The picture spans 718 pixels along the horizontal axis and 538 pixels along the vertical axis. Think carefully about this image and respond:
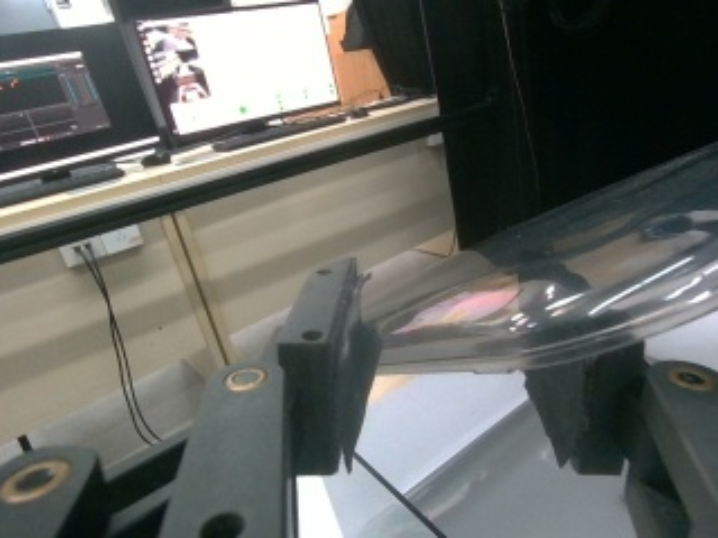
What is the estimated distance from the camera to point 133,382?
1316 mm

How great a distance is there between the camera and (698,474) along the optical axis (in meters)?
0.052

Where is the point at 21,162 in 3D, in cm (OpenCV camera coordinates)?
(-91.8, -29.1, 139.0)

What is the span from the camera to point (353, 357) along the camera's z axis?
0.300 feet

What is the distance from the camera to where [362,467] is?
0.905 ft

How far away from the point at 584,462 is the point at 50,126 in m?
1.648

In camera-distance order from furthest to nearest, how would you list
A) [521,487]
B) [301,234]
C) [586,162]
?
[301,234] > [586,162] > [521,487]

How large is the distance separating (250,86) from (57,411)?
3.583 feet

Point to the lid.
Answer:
[638,274]

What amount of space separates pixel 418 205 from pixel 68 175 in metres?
1.094

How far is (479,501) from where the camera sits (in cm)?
23.7

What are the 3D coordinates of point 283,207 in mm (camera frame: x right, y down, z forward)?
(-221, -184, 1475)

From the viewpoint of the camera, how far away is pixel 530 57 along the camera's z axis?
127.2cm

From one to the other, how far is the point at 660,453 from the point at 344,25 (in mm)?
2222

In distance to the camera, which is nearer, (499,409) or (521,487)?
(521,487)

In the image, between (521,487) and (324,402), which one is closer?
(324,402)

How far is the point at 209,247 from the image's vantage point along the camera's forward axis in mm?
1383

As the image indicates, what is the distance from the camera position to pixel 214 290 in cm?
141.6
